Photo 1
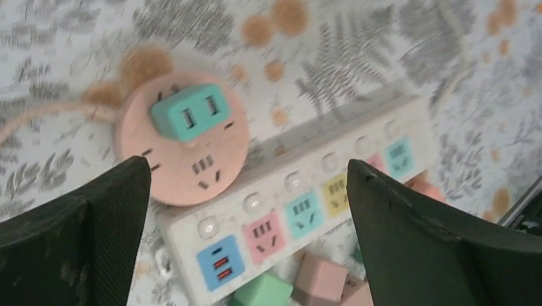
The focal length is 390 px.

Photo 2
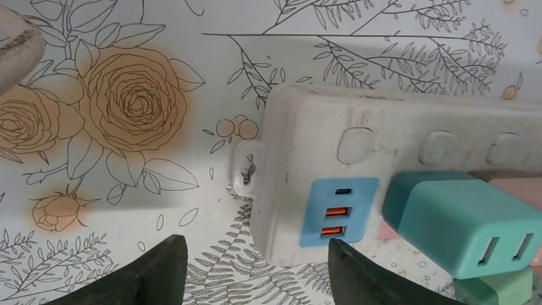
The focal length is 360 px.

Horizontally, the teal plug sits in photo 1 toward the left.
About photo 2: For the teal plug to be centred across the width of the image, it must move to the left.
